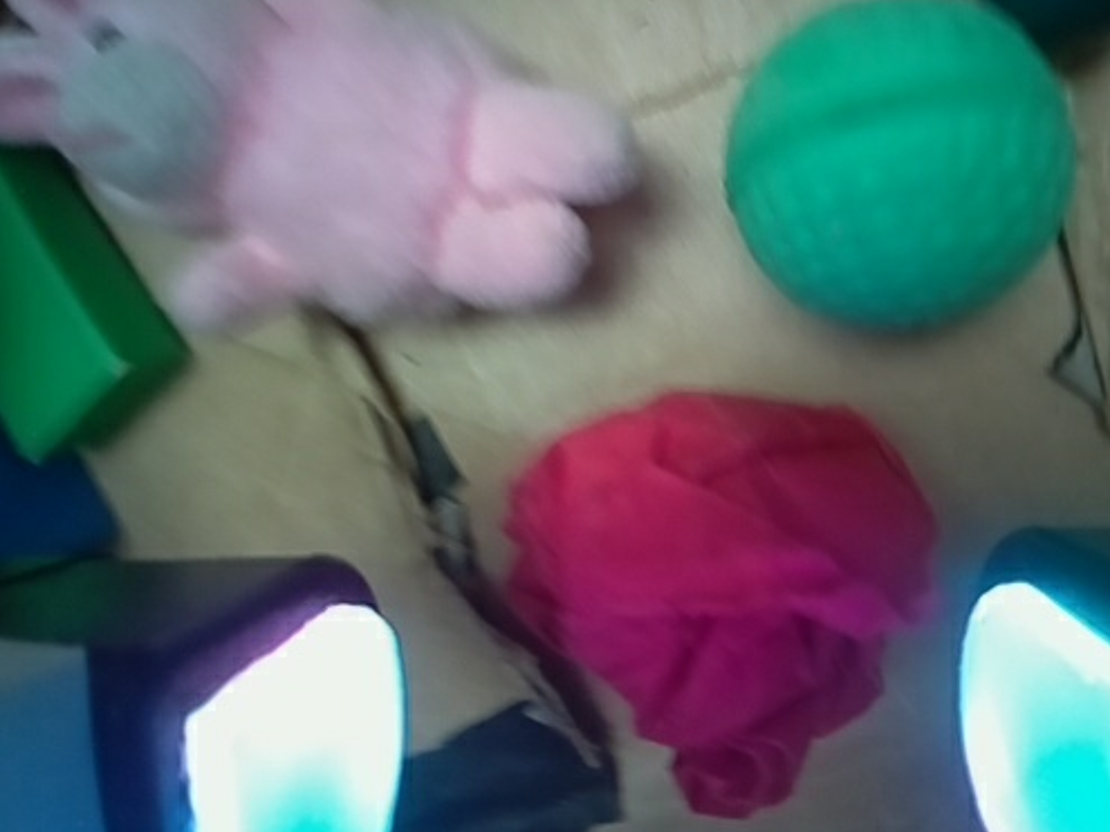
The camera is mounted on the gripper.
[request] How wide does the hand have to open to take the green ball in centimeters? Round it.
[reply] 4 cm.
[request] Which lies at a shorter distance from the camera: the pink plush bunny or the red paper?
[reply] The red paper.
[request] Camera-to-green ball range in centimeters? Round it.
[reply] 7 cm.
